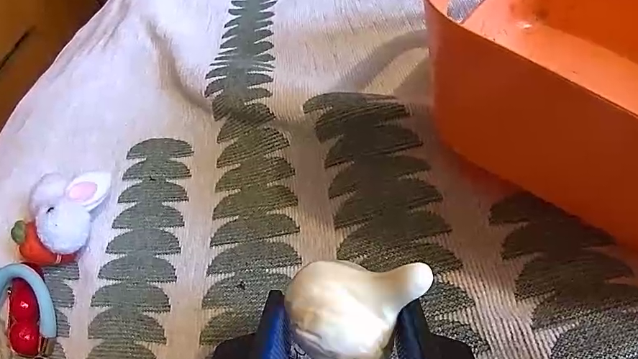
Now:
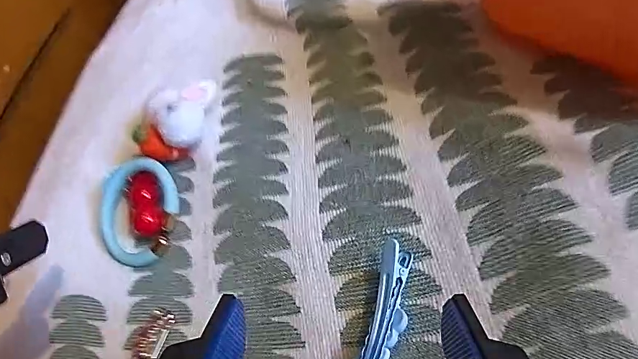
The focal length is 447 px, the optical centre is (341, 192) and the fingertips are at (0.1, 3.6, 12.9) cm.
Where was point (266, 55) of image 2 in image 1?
[176, 141]
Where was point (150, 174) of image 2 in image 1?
[26, 284]
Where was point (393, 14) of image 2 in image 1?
[323, 112]
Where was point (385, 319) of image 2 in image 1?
out of view
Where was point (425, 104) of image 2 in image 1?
[343, 248]
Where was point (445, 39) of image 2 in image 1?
[383, 155]
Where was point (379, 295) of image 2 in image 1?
out of view
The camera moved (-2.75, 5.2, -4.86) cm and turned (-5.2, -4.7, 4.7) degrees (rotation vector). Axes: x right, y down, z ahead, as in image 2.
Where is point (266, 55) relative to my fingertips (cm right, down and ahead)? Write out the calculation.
Match in image 1: (176, 141)
Lens distortion: too large to triangulate
Depth by eye ≈ 30.7 cm
Right of the camera ≈ -5.4 cm
Down from the camera ≈ -9.9 cm
From the fingertips = (right, down, depth) - fingertips = (-5.4, -9.9, 30.7) - (0.1, 3.6, 12.9) = (-5.5, -13.5, 17.8) cm
Would closing now pinch that exact spot? no
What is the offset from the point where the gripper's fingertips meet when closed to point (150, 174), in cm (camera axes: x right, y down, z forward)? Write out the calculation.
Match in image 1: (26, 284)
Lens distortion: too large to triangulate
Depth by eye ≈ 25.1 cm
Right of the camera ≈ -11.4 cm
Down from the camera ≈ -1.1 cm
From the fingertips = (right, down, depth) - fingertips = (-11.4, -1.1, 25.1) - (0.1, 3.6, 12.9) = (-11.5, -4.7, 12.2) cm
Would closing now pinch that exact spot? no
